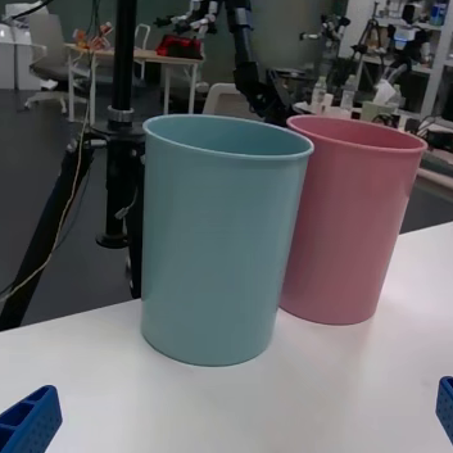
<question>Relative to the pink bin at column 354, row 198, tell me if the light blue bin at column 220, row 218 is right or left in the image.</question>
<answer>Left.</answer>
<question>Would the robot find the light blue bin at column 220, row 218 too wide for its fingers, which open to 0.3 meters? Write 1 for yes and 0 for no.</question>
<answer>0</answer>
